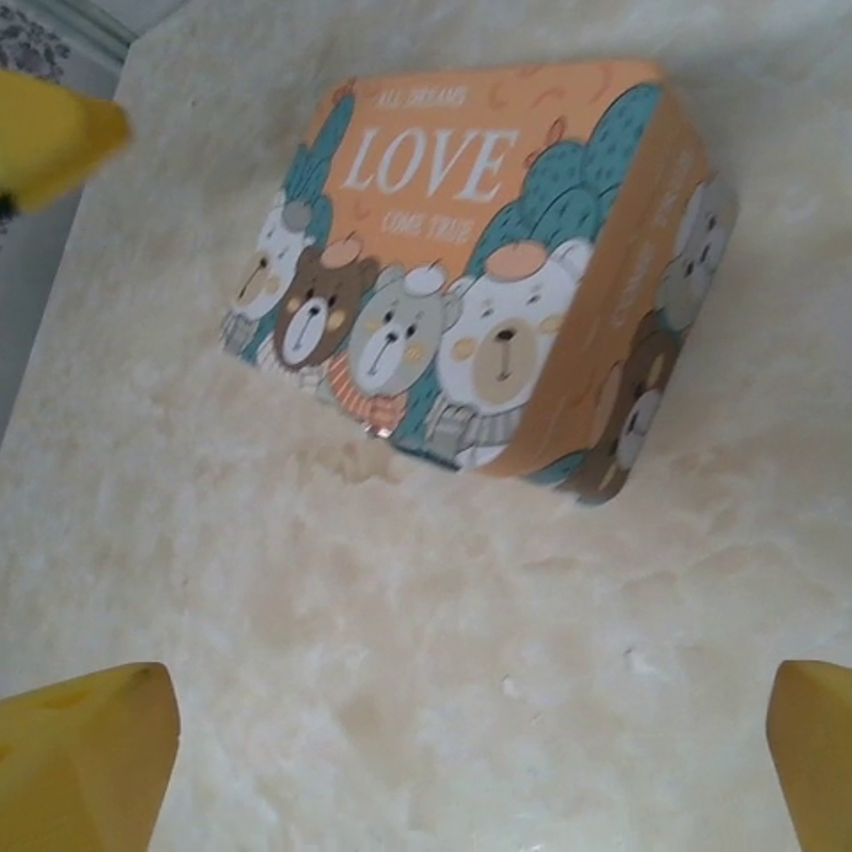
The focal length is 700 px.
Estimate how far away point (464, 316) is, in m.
0.214
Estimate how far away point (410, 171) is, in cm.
25.0
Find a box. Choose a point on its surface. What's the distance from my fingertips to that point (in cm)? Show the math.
Where the fingertips would meet: pixel (473, 697), depth ≈ 9.3 cm
Box: pixel (490, 247), depth ≈ 21.5 cm
Ahead = object depth − fingertip depth = 21.5 − 9.3 = 12.2 cm
Right of the fingertips ≈ 0.6 cm
Down from the fingertips ≈ -9.2 cm
Total distance = √(ahead² + right² + down²) = √(12.2² + 0.6² + (-9.2)²) = 15.3 cm
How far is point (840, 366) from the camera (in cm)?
21.2
